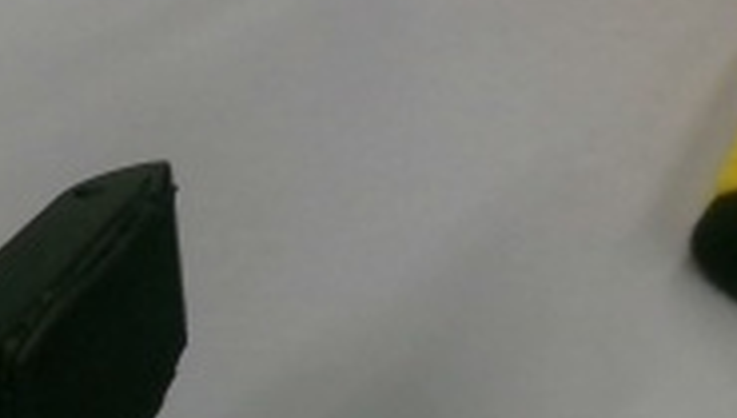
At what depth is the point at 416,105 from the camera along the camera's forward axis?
191mm

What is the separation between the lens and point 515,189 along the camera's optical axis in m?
0.18

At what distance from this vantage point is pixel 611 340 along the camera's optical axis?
0.16 meters

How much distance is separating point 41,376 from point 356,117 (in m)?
0.13

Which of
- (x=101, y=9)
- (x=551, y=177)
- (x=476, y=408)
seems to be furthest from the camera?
(x=101, y=9)

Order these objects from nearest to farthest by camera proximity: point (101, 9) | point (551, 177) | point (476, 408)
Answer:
point (476, 408) → point (551, 177) → point (101, 9)

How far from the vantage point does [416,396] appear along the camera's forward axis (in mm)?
155

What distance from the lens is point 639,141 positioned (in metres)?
0.19

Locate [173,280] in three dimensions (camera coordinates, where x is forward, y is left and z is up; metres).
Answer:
(0.094, 0.021, -0.008)

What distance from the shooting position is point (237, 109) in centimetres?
18.8

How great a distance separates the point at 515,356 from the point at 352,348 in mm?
30

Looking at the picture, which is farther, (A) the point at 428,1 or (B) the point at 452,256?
(A) the point at 428,1

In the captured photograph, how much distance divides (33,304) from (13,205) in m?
0.11

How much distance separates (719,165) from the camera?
184mm

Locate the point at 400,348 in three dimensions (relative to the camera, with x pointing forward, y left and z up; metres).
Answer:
(0.160, -0.006, -0.025)

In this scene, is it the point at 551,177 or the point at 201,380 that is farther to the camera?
the point at 551,177

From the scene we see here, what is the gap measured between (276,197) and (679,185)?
8.5cm

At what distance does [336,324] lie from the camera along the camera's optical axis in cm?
16.2

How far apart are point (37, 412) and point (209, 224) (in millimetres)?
106

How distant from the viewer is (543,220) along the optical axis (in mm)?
175

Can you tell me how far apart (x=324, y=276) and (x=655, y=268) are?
0.07 metres

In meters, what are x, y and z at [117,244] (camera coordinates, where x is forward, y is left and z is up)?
(0.083, 0.023, -0.003)

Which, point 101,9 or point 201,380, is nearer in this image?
point 201,380
